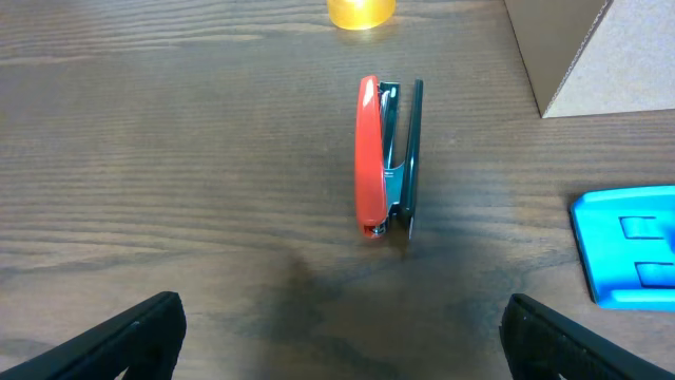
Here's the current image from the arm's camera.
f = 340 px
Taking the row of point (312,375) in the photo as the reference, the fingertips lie above it.
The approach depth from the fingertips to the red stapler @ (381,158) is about 9.6 cm.
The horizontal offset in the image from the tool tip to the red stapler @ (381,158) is 2.2 cm to the right.
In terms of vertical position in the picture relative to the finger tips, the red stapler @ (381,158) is further up.
